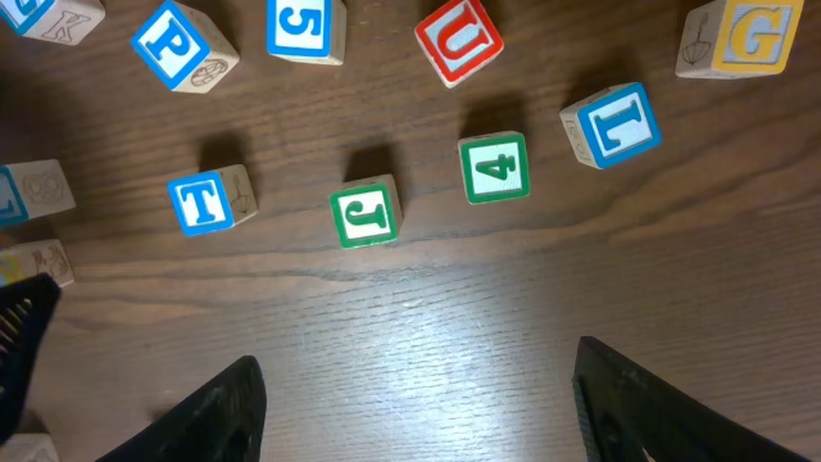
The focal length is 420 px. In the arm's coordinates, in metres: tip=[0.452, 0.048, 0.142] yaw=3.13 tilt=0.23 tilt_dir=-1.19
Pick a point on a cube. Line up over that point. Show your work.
Cube: pixel (181, 44)
Spot straight below the gripper: (430, 235)
Offset right in the image ≈ -0.116 m
Offset up in the image ≈ 0.097 m
Image right, in the arm's axes = (cos(yaw), sin(yaw)) = (cos(3.13), sin(3.13)) = (-1.000, 0.012)
Image up, in the arm's axes = (-sin(yaw), cos(yaw)) = (-0.012, -1.000)
Move = offset right × image right + offset up × image up = -0.116 × (-1.000, 0.012) + 0.097 × (-0.012, -1.000) = (0.115, -0.098) m
New position = tip + move = (0.452, 0.048) + (0.115, -0.098) = (0.567, -0.050) m
Distance to move = √(0.115² + (-0.098)²) = 0.151 m
Lined up before moving (within 0.02 m)? 0.151 ≥ 0.02, so no
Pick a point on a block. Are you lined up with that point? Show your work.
Block: pixel (739, 31)
Spot straight below the gripper: (430, 235)
Offset right in the image ≈ 0.129 m
Offset up in the image ≈ 0.101 m
Image right, in the arm's axes = (cos(yaw), sin(yaw)) = (cos(3.13), sin(3.13)) = (-1.000, 0.012)
Image up, in the arm's axes = (-sin(yaw), cos(yaw)) = (-0.012, -1.000)
Move = offset right × image right + offset up × image up = 0.129 × (-1.000, 0.012) + 0.101 × (-0.012, -1.000) = (-0.130, -0.099) m
New position = tip + move = (0.452, 0.048) + (-0.130, -0.099) = (0.322, -0.051) m
Distance to move = √((-0.130)² + (-0.099)²) = 0.163 m
Lined up (within 0.02 m)? 0.163 ≥ 0.02, so no
